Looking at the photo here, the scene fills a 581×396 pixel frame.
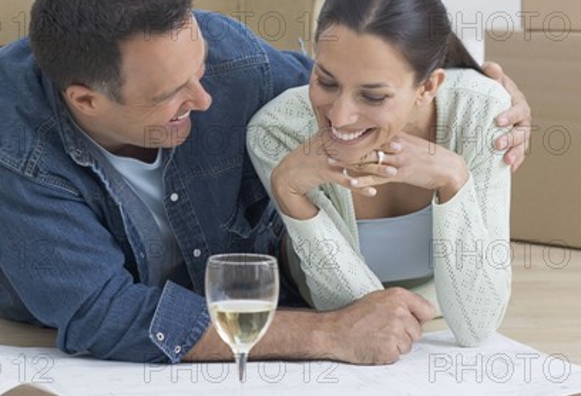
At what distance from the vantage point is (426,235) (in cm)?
275

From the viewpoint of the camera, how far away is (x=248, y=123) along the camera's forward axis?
110 inches

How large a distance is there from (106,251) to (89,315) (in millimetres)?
89

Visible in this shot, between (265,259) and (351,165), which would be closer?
(265,259)

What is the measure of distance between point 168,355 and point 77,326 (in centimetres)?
12

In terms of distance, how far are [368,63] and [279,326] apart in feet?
1.13

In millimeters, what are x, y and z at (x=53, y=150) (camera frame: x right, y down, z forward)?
(-293, -59, 2588)

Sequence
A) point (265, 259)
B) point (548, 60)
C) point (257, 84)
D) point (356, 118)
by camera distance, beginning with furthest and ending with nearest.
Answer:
point (548, 60)
point (257, 84)
point (356, 118)
point (265, 259)

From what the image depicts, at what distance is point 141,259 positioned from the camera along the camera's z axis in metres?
2.72

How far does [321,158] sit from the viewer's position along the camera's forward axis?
2465 mm

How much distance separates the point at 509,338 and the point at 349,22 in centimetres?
58

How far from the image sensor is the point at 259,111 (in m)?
2.74

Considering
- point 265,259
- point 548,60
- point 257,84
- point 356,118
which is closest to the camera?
point 265,259

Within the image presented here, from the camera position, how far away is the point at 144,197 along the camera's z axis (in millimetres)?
2766

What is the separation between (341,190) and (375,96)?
282 millimetres

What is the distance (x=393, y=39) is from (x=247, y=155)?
0.51 meters

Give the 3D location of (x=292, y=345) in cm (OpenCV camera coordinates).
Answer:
(0, 18, 250)

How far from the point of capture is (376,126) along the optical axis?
7.95ft

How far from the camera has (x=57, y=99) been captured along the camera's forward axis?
8.63ft

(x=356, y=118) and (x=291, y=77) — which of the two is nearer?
(x=356, y=118)

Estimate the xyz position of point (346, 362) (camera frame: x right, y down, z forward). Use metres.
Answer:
(0.07, 0.20, 2.50)

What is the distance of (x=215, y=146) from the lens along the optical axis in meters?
2.79
